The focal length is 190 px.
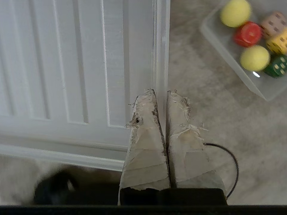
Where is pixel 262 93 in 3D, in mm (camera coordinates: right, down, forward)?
(343, -42, 549)

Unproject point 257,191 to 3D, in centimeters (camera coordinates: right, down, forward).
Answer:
(37.8, 28.0, 62.9)

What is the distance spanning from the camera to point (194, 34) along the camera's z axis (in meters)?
0.518

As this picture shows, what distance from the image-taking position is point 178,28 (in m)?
0.515

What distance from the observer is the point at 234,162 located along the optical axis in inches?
23.94

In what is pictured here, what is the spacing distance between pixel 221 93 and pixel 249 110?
4.05 inches

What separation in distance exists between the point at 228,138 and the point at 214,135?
4.2cm

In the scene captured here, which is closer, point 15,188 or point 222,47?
point 222,47

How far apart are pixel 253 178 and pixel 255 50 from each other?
0.409 meters

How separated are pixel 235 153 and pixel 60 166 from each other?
0.558m

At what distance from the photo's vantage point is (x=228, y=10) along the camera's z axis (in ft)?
1.499

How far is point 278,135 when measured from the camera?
1.908 feet

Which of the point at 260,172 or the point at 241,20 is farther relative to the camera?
the point at 260,172

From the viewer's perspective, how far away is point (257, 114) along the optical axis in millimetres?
570

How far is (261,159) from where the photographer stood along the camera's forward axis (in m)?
0.603

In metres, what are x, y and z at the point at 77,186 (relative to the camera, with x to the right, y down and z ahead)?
(-0.210, 0.252, 0.612)

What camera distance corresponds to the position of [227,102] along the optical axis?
0.562 meters

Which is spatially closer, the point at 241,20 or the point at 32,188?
the point at 241,20

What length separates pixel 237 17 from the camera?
460mm

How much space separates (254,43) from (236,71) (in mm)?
78

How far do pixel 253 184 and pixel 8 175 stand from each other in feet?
2.616
